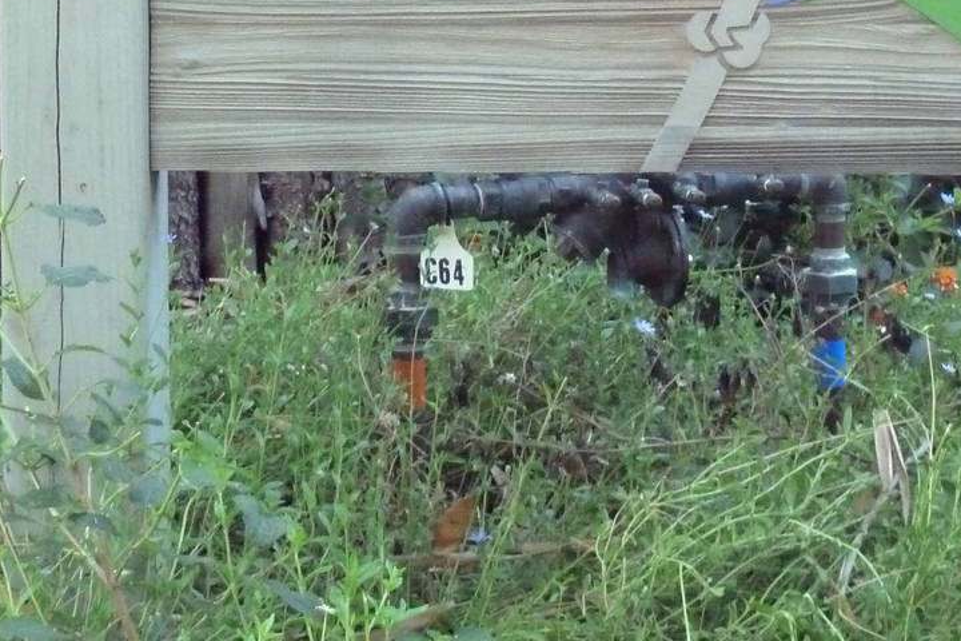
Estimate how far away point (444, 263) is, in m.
4.80
